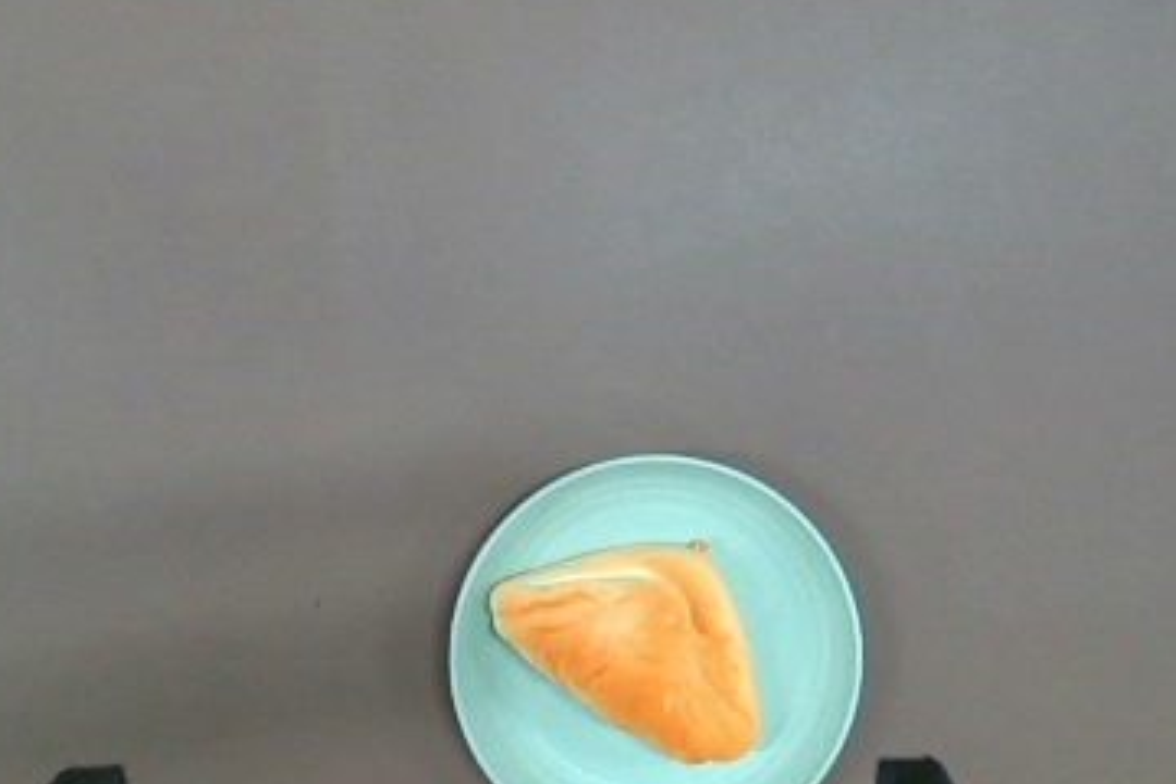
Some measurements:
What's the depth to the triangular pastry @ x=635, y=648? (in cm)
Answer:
Maybe 59.4 cm.
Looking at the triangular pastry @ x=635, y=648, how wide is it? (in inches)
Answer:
4.0 in wide.
